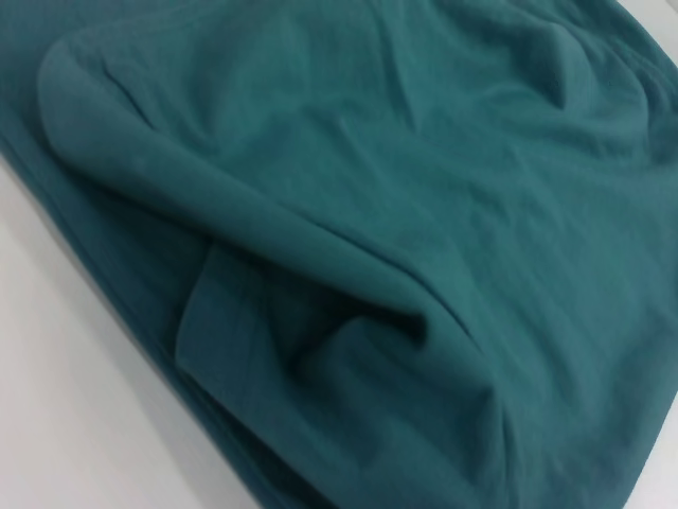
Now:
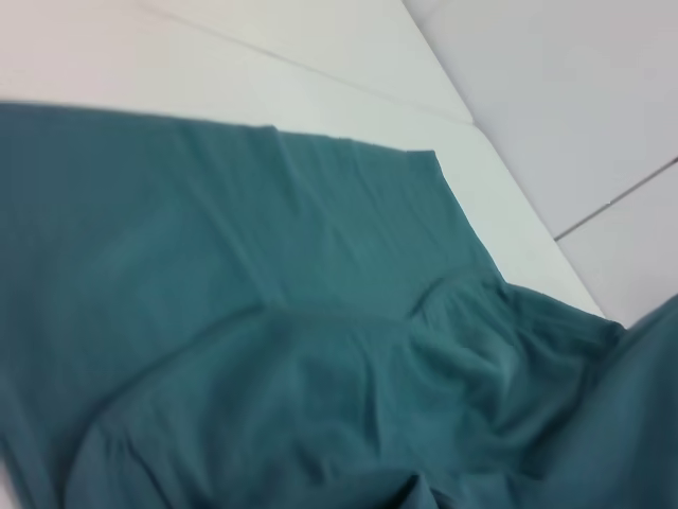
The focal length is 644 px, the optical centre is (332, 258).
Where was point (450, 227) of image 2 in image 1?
out of view
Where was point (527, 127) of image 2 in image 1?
out of view
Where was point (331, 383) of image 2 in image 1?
[337, 43]
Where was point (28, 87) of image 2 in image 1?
out of view
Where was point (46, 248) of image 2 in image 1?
out of view
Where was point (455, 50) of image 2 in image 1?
out of view
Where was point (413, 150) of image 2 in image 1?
out of view
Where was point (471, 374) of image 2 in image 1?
[515, 35]
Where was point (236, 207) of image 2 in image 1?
out of view
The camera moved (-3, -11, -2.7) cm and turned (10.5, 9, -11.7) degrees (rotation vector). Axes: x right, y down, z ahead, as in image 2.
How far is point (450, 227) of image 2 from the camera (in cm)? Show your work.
Match in image 1: out of view, so can't triangulate
Depth: about 61.7 cm
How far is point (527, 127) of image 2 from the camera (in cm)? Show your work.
Match in image 1: out of view, so can't triangulate
Depth: about 92.1 cm
